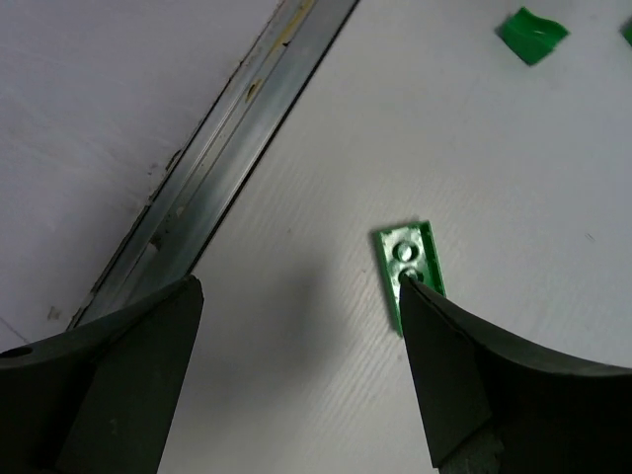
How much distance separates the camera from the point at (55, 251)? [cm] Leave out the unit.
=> 21.9
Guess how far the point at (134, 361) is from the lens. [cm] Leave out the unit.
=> 9.5
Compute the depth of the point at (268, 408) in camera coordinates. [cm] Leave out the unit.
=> 22.9
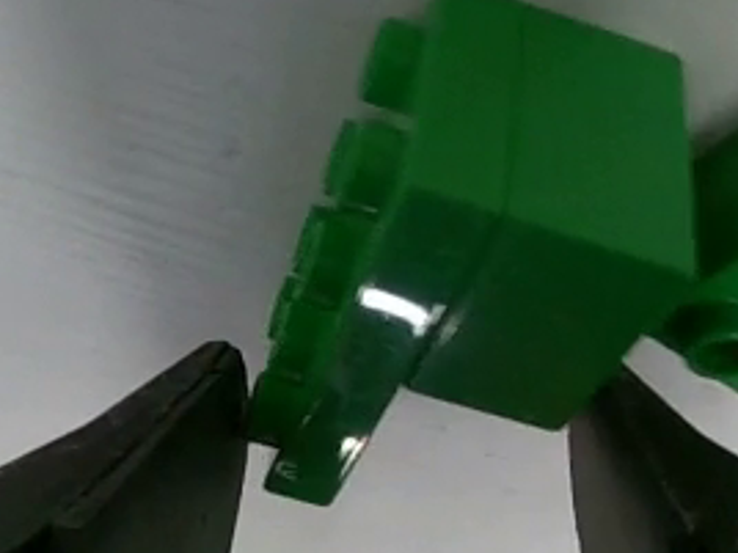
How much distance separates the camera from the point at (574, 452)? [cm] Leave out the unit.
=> 13.6
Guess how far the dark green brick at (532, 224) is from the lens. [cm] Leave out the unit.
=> 9.6
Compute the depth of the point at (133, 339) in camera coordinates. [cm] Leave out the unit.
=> 17.8
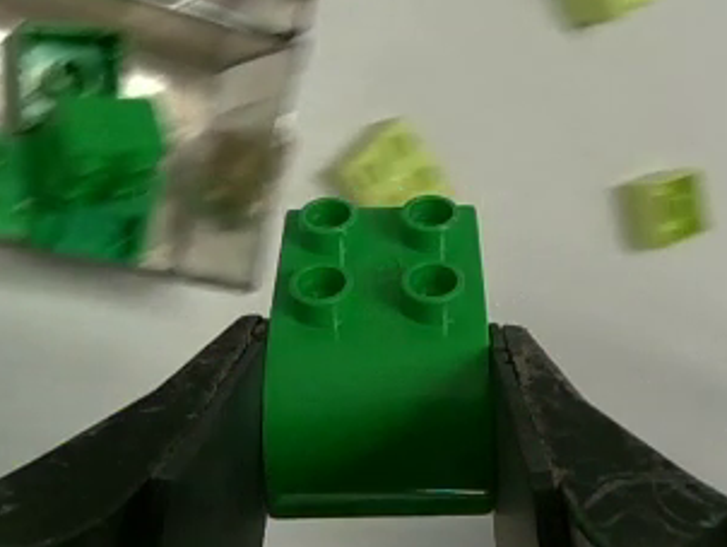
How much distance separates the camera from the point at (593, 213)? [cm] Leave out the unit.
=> 43.9
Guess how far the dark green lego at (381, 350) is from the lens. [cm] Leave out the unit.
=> 13.3
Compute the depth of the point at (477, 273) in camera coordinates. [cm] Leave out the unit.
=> 14.5
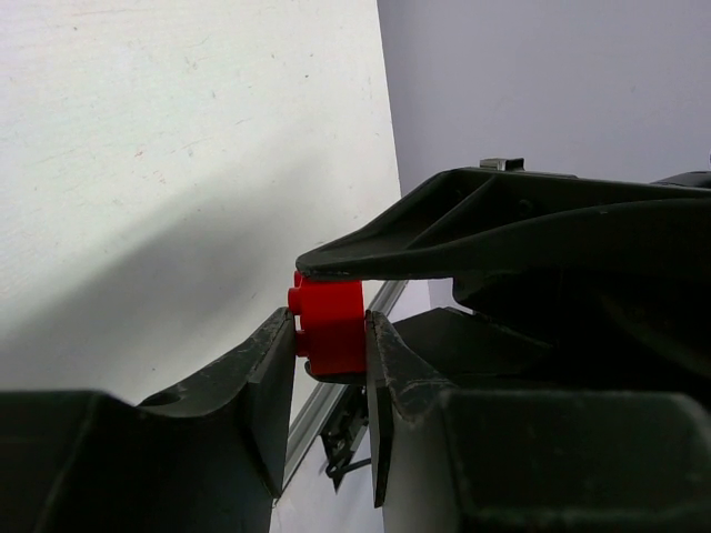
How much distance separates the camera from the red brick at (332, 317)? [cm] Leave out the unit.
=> 14.1
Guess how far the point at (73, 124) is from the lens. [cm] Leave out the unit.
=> 22.3
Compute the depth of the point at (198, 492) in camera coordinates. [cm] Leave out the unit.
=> 5.9
